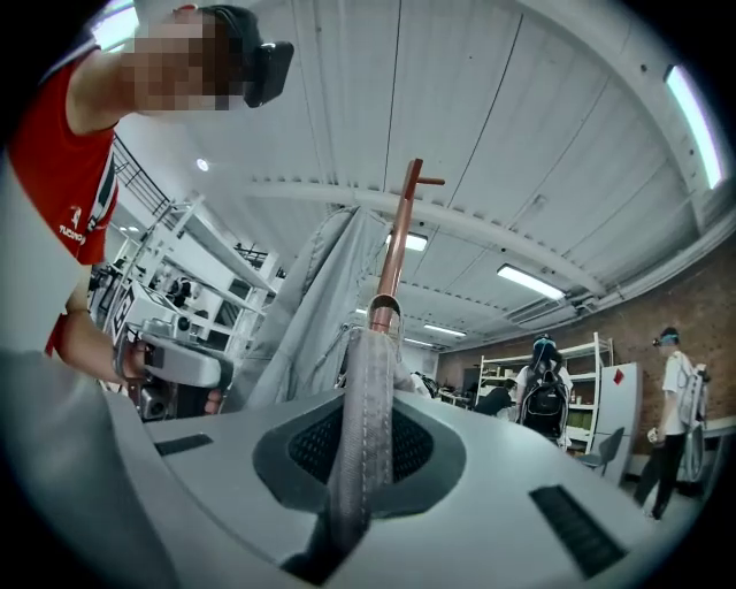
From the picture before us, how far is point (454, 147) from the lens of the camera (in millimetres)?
1064

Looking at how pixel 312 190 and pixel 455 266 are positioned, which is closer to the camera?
pixel 312 190

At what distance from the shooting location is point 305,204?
2.037 metres

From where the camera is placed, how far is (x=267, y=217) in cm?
244.0

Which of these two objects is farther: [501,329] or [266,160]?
[501,329]

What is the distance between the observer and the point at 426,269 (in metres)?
2.723

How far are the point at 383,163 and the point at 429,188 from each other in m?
0.494

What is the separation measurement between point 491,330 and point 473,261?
2.938m

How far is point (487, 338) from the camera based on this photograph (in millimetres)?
4278

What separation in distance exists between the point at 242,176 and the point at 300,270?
266.7cm

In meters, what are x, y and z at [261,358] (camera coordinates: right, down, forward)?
(-0.134, 0.079, 0.188)

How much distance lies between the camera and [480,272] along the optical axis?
2342mm

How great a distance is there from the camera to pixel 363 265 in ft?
0.877

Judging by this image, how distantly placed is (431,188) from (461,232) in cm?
67.4

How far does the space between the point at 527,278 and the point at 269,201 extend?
11.418 ft

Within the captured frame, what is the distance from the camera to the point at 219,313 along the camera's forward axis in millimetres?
3572

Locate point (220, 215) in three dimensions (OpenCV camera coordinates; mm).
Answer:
(-3014, -1594, 2686)

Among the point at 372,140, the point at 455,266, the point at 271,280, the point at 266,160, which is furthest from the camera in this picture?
the point at 271,280

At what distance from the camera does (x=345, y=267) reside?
0.832ft

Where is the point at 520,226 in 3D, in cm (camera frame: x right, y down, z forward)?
(161.5, -73.7, 145.0)

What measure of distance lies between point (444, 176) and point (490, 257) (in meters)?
1.282

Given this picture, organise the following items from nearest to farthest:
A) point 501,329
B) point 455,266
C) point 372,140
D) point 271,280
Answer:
point 372,140
point 455,266
point 271,280
point 501,329

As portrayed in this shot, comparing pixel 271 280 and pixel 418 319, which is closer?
pixel 271 280
